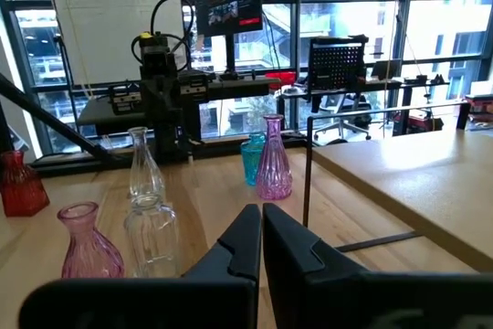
How far back from the lens is the pink vase at (93,260), in metres? -> 0.297 m.
How far do the fingertips need to slide left or right to match up with the pink vase at (93,260), in metres? -> Roughly 0.151 m to the left for the pink vase at (93,260).
Find the gripper-frame vertical offset from the pointing axis to the pink vase at (93,260). In metres, please. -> Offset is 0.139 m down.
